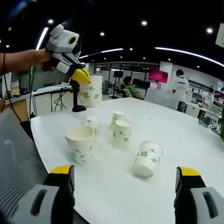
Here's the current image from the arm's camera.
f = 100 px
> camera to the tipped cup at pixel (x=146, y=159) distance pls
0.6 ft.
> Say the depth of the spot at pixel (x=118, y=47).
12.9 ft.
> Depth to the spot at pixel (x=148, y=201), please.
0.4 ft.
> Find the depth of the spot at pixel (x=163, y=74).
8.8 ft.
> Which is farther away in this picture, the spot at pixel (x=139, y=70) or the spot at pixel (x=170, y=81)?
The spot at pixel (x=139, y=70).
> Estimate the camera's range to the spot at pixel (x=208, y=112).
5.6 ft.
> Does the gap between the lens and the spot at pixel (x=119, y=48) exceed 30 ft? (yes/no)
No.
> Say how far the tipped cup at pixel (x=146, y=159) is from the spot at pixel (x=148, y=201).
0.3 ft.
